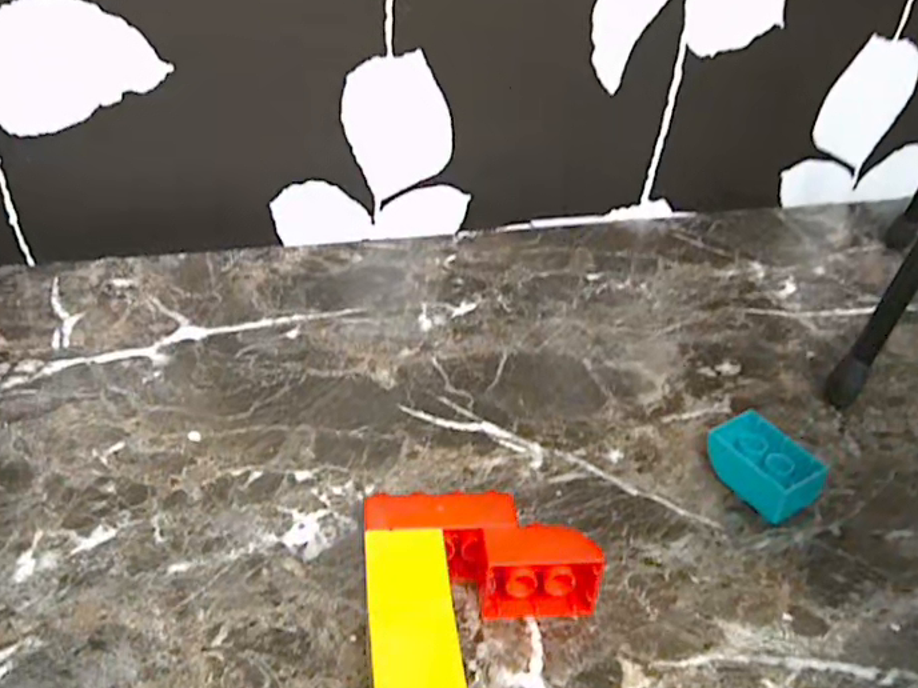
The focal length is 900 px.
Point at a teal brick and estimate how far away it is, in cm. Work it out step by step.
Pixel: (763, 467)
Endpoints: (716, 427), (811, 506)
Apparent size = sqrt((811 - 716)^2 + (506 - 427)^2) = 124 px
True size: about 5.6 cm
Depth = focal length * true size / apparent size = 900 * 5.6 / 124 = 40.6 cm
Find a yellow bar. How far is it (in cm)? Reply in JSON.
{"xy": [411, 648], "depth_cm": 31.8}
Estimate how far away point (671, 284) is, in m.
0.587
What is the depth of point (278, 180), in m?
0.594
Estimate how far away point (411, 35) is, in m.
0.564
